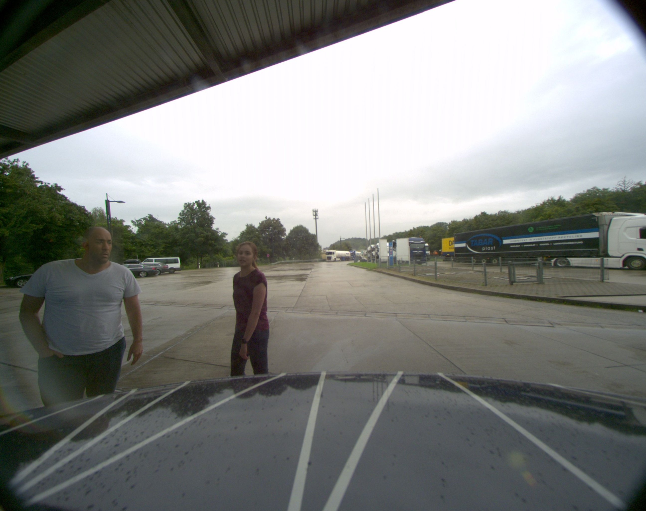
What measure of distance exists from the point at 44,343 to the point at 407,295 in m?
9.19

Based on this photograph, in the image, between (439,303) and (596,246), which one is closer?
(439,303)

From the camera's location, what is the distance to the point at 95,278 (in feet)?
5.00

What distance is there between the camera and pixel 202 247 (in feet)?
141

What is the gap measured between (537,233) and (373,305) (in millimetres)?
21760

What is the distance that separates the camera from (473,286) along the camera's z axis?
9.52 m

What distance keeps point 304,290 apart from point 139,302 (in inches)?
268

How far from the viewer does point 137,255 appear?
119ft

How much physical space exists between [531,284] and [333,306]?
300 inches

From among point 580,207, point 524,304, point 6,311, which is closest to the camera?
point 6,311

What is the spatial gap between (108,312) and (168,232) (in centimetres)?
4947

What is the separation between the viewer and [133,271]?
866 inches

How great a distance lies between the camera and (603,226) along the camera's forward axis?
16.0 metres

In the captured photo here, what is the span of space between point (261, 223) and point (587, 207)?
63.8m

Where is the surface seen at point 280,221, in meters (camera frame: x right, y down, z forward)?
(-11.86, -9.75, 61.08)

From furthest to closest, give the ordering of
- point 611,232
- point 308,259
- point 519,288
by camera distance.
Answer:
point 308,259 > point 611,232 > point 519,288

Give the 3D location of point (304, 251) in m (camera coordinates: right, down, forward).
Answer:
(-5.74, -1.92, 64.88)

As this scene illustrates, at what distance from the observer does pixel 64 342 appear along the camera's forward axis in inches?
58.5

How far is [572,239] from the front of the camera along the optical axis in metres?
17.6

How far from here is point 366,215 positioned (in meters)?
36.5

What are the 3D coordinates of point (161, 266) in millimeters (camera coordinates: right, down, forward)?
(-18235, 975, 25419)

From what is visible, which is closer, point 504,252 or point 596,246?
point 596,246

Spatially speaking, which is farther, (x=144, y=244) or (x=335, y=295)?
(x=144, y=244)
